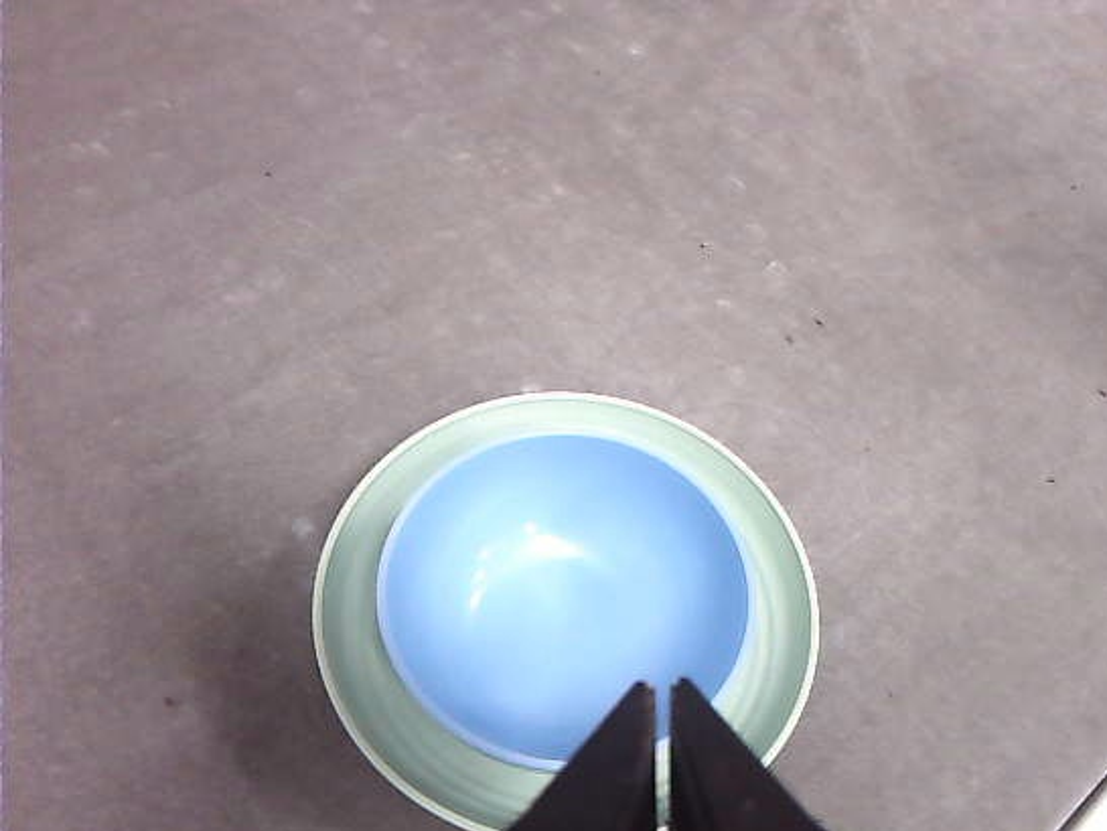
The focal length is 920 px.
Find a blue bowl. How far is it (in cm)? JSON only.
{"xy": [560, 568], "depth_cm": 39.1}
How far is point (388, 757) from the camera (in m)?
0.332
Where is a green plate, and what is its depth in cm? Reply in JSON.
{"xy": [471, 789], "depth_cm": 33.8}
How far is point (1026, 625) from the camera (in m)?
0.431
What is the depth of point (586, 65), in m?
0.609
